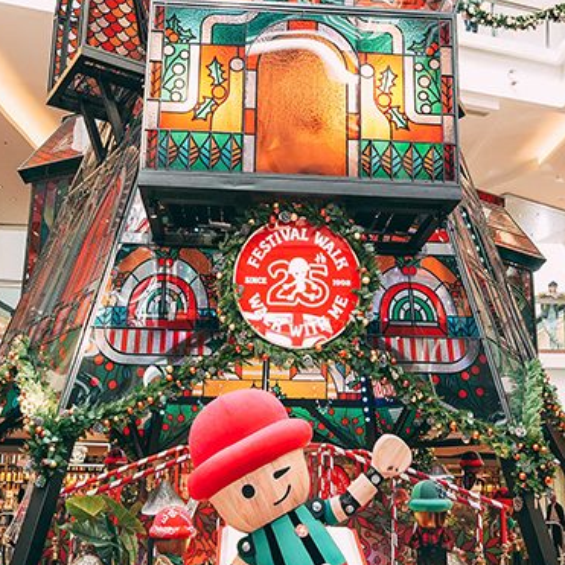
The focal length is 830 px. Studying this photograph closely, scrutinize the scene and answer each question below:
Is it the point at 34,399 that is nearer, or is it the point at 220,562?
the point at 220,562

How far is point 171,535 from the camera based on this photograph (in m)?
6.31

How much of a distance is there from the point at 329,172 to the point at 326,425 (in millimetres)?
2476

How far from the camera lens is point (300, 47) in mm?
6083

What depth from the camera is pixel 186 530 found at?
6293 millimetres

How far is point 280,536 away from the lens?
14.2 feet

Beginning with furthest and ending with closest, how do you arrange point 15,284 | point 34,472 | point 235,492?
point 15,284 > point 34,472 > point 235,492

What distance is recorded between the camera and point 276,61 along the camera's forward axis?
20.1 feet

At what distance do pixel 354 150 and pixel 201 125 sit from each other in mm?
1121

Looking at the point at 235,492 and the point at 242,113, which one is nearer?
the point at 235,492

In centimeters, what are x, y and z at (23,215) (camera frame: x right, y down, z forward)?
(-719, -187, 2262)

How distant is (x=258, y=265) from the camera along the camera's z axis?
6191 millimetres

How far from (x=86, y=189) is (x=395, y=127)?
3.79 meters

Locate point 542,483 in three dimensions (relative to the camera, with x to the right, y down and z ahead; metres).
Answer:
(1.96, 1.52, 6.35)

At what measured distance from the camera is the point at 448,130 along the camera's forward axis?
615 cm

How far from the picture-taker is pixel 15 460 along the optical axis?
1283cm

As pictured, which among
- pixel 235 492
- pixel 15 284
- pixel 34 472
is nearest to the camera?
pixel 235 492

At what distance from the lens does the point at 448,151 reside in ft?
20.0

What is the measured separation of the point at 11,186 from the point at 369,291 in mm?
15985

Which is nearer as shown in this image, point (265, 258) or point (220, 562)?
point (220, 562)

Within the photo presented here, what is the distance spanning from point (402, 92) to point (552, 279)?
16.6 m

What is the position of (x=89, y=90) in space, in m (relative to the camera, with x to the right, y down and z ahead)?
(-1.88, -1.86, 7.90)

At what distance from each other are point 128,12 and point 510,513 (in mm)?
5823
